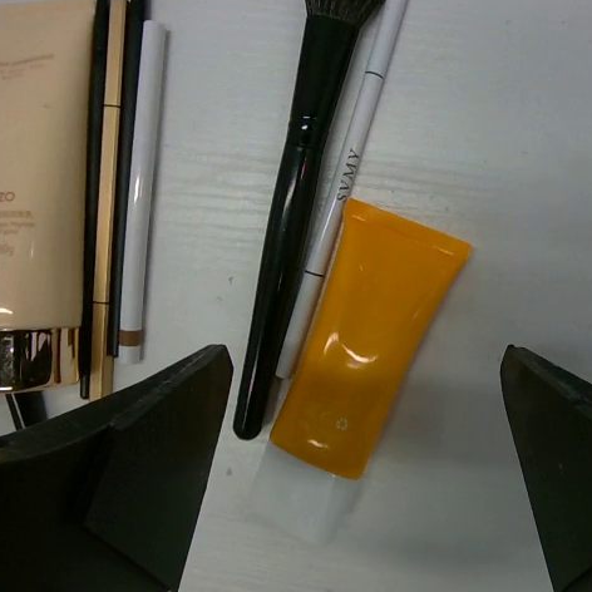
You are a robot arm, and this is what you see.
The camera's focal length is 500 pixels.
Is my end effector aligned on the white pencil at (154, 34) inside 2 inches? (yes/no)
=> No
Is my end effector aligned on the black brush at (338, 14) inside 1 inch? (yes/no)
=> No
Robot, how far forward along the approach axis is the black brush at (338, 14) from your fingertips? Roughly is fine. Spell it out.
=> Four inches
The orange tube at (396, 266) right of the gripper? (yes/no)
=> Yes
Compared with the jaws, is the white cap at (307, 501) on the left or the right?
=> Left
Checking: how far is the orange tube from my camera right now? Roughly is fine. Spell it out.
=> Seven inches
